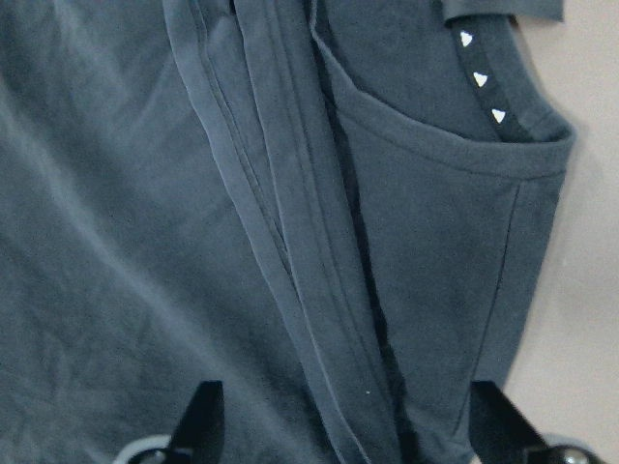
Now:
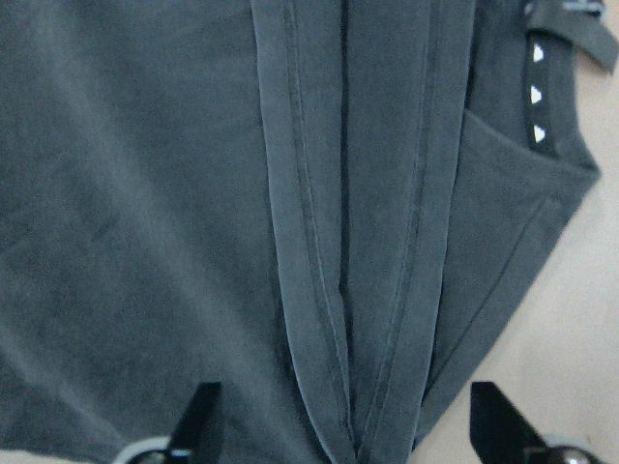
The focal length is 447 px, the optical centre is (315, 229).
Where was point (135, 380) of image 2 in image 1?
out of view
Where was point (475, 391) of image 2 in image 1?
on the gripper
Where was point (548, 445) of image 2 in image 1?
on the gripper
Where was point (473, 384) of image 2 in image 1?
on the gripper
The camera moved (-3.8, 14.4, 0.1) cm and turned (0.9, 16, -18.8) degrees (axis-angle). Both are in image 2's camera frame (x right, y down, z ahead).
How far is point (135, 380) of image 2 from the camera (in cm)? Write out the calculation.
Match in image 1: out of view, so can't triangulate
Estimated depth: about 22.7 cm
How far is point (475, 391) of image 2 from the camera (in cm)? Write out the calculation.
Match in image 1: it moves with the camera, so can't triangulate
Estimated depth: about 14.1 cm
